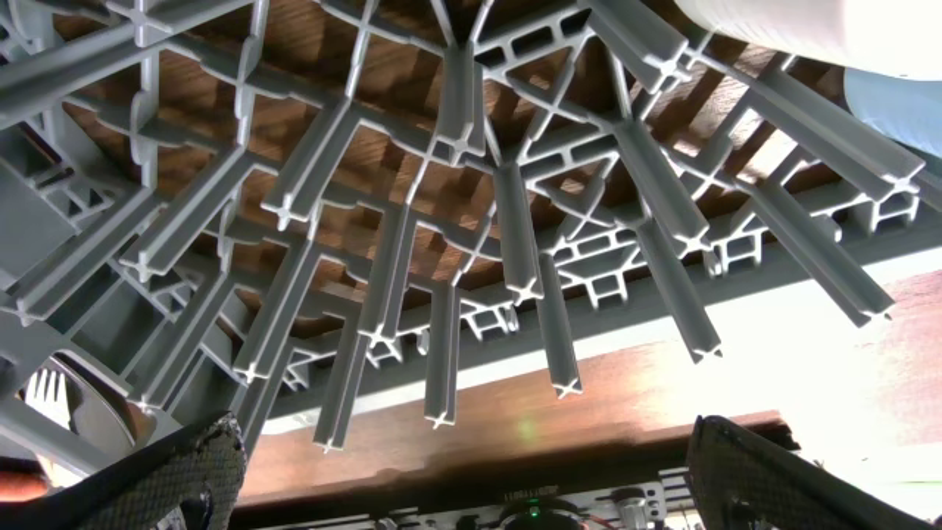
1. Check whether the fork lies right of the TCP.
No
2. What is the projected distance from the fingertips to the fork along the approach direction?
3.6 inches
